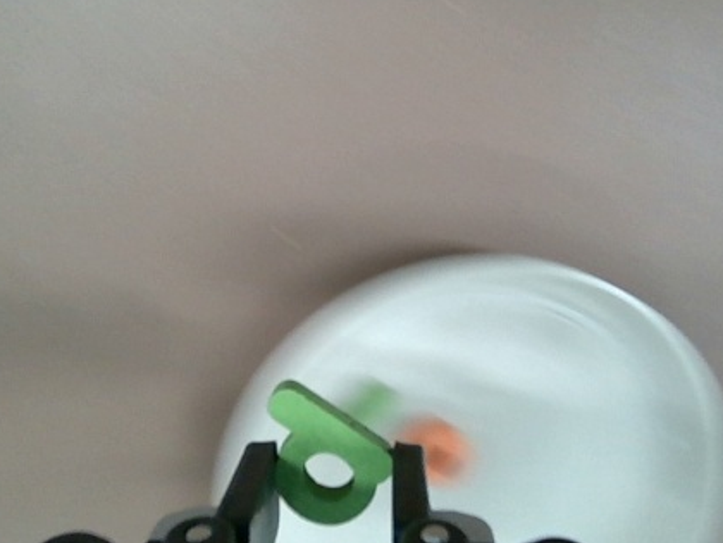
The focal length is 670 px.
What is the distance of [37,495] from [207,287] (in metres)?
0.110

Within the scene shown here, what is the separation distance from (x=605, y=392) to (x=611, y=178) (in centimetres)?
8.7

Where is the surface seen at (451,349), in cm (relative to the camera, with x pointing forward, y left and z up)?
(26.2, -3.6, -3.0)

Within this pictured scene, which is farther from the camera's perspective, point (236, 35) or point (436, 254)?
point (436, 254)

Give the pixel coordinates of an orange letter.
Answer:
(432, 452)

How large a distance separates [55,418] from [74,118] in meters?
0.116

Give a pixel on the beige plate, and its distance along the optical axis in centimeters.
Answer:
(601, 397), 27.1 centimeters

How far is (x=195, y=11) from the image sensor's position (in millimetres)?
231

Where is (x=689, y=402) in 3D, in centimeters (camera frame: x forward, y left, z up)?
(26.2, -13.1, -5.2)

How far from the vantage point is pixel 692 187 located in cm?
26.0

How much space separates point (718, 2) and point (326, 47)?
0.150m

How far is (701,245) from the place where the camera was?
266 millimetres

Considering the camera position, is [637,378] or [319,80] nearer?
[319,80]

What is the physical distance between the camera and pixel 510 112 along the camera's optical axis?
24.8 centimetres

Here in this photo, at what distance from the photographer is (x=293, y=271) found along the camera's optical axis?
256mm

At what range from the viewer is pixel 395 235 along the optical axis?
0.839 ft

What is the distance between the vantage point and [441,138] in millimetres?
248

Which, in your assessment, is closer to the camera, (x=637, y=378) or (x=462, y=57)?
(x=462, y=57)

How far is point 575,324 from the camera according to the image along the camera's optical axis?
25.8cm
